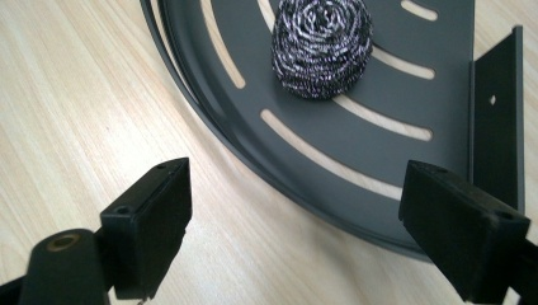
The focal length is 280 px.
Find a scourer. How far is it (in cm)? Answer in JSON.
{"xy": [321, 48], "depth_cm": 14.4}
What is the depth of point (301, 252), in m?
0.169
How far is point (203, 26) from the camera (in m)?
0.194
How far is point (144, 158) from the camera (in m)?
0.187
